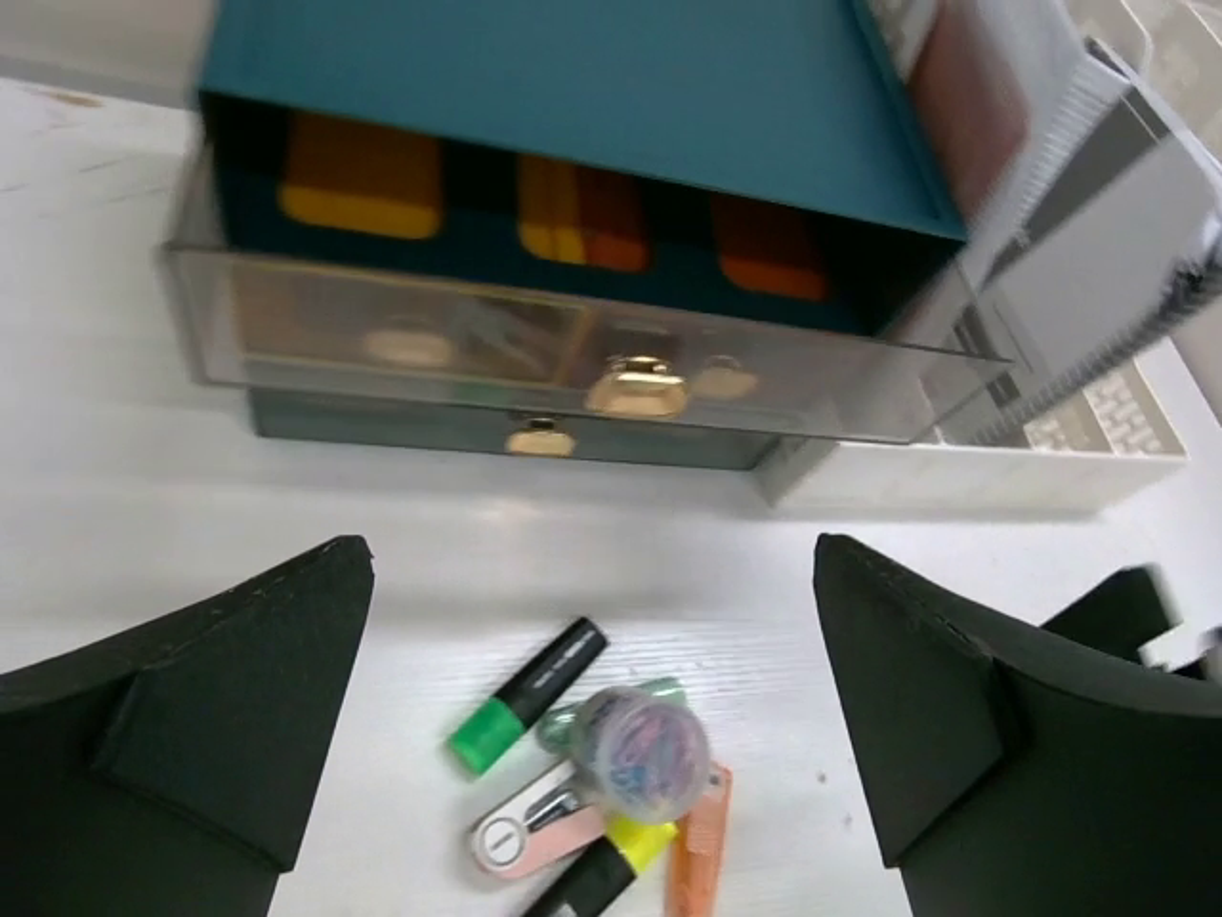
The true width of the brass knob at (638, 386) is 2 cm.
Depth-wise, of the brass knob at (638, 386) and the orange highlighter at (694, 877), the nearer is the brass knob.
